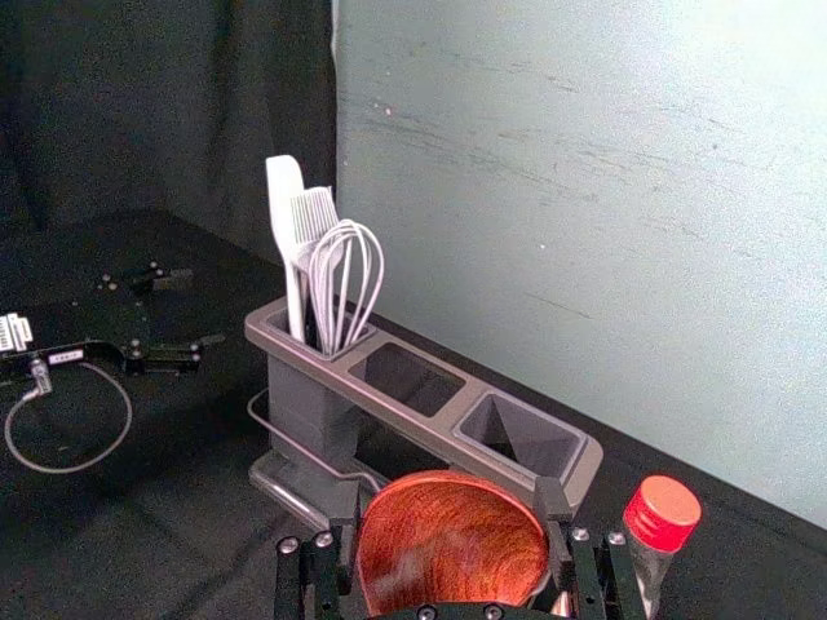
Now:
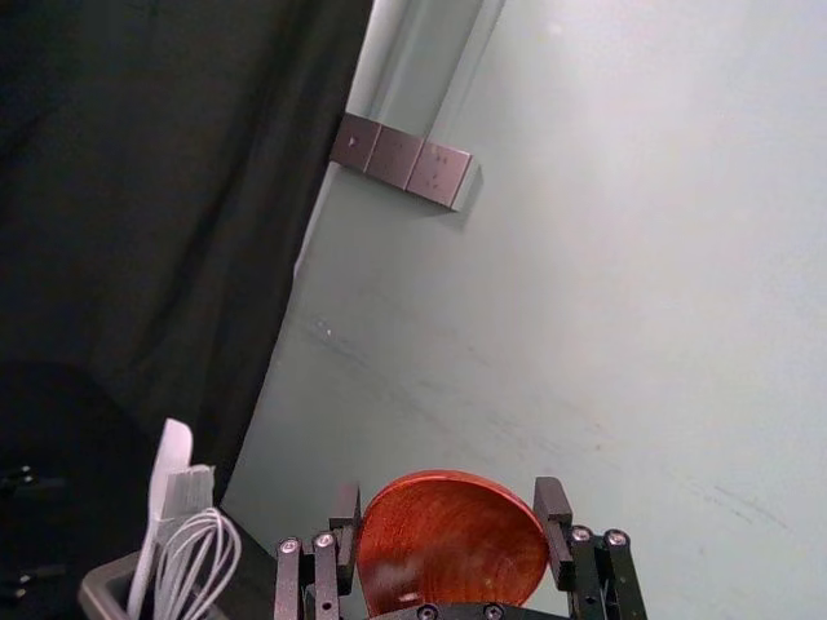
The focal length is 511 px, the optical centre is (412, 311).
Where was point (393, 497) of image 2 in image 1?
moved
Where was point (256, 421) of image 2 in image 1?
hidden
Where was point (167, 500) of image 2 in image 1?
[296, 224]
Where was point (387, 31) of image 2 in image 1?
out of view
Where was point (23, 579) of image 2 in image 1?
[193, 347]
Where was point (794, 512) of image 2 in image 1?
out of view
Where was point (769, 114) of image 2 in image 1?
out of view
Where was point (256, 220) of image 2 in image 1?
out of view
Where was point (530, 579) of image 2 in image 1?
on the gripper
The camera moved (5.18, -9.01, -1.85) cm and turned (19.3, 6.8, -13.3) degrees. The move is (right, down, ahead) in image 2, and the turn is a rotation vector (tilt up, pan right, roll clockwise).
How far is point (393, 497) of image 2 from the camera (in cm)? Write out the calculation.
In image 1: it moved, so can't triangulate
Depth ≈ 15.0 cm
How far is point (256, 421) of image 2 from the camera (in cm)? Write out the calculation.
In image 1: hidden, so can't triangulate
Depth ≈ 103.4 cm
